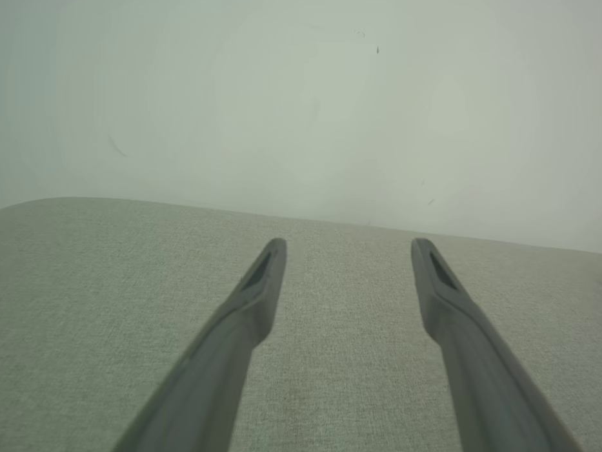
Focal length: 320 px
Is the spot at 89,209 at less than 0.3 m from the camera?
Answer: no
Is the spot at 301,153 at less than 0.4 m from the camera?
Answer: no
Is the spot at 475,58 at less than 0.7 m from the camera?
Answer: yes
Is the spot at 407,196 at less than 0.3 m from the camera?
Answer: no
